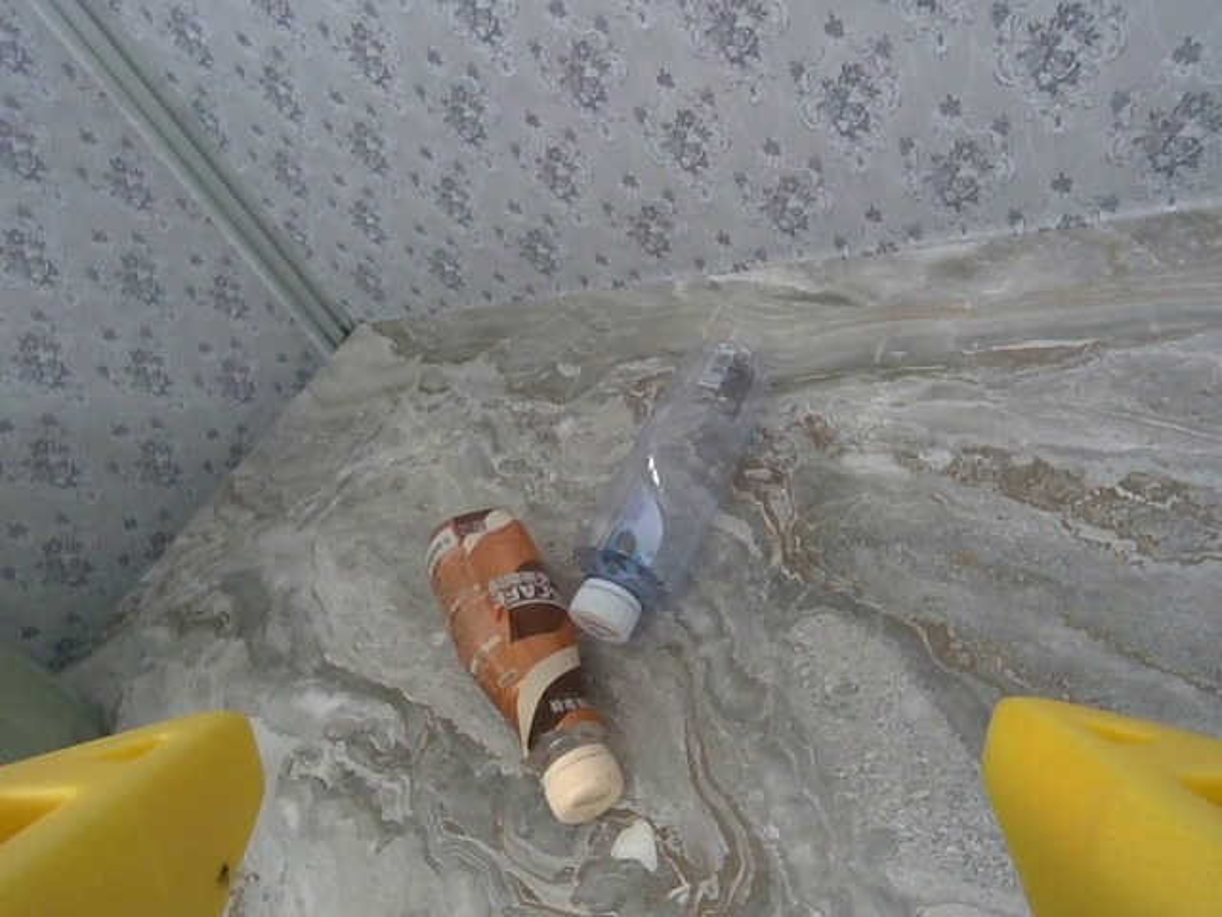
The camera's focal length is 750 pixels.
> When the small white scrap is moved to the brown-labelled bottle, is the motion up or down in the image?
up
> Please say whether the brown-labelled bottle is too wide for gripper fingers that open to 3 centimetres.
yes
